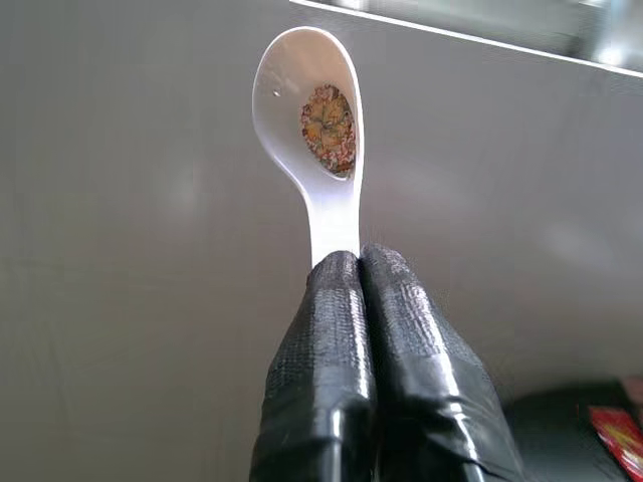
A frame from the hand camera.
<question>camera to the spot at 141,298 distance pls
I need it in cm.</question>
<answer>37.8 centimetres.</answer>
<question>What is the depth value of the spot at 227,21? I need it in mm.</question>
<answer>259 millimetres.</answer>
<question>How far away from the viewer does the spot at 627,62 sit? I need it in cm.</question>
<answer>30.6 centimetres.</answer>
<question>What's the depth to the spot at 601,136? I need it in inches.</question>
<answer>11.1 inches.</answer>
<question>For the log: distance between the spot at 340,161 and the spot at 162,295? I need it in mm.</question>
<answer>288 millimetres.</answer>
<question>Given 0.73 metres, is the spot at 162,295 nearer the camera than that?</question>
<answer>Yep.</answer>
